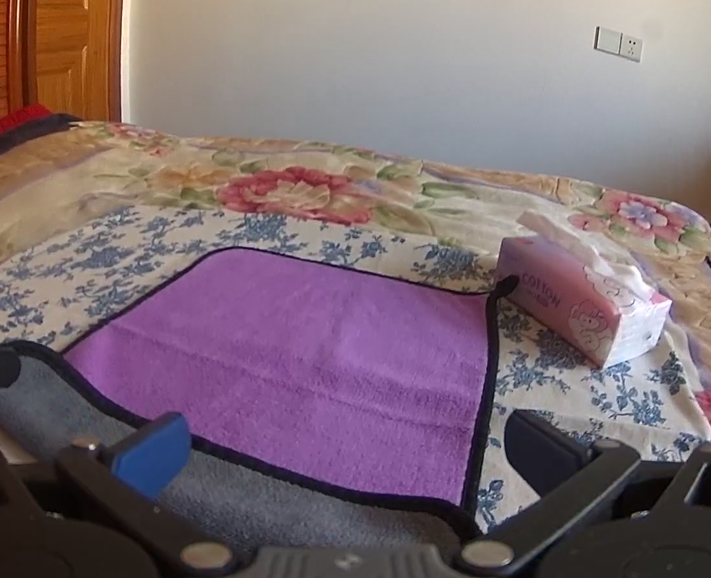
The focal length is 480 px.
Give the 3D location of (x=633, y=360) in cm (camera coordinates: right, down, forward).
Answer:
(23.7, 5.9, 35.5)

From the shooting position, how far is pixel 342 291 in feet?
1.332

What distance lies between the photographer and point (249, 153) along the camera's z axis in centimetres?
88.1

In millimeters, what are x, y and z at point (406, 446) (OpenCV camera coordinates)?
(28, 86, 250)

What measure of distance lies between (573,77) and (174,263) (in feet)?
4.634

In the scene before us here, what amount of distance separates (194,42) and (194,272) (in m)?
1.570

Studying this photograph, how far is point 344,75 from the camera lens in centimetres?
152.5

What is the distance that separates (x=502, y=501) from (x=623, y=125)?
5.011ft

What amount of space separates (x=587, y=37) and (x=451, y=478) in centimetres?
153.2

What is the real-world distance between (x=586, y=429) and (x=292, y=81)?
159.2 centimetres

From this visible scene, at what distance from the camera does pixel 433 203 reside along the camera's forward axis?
2.437ft

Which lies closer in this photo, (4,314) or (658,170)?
(4,314)

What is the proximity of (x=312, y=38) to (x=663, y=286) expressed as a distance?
1.388 metres

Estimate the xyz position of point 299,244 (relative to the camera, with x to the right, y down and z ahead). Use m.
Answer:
(-0.059, -0.047, 0.503)

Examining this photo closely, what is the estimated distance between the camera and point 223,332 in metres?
0.330

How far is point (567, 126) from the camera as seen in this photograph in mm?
1400

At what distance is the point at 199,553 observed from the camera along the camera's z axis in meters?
0.054

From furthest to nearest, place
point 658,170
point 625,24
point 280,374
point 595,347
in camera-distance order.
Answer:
point 658,170, point 625,24, point 595,347, point 280,374

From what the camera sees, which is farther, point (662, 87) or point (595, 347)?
point (662, 87)

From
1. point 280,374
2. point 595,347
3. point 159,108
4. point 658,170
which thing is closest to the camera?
point 280,374

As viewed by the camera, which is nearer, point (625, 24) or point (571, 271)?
point (571, 271)

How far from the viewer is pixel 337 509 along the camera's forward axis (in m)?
0.198

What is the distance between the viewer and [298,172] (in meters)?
0.800
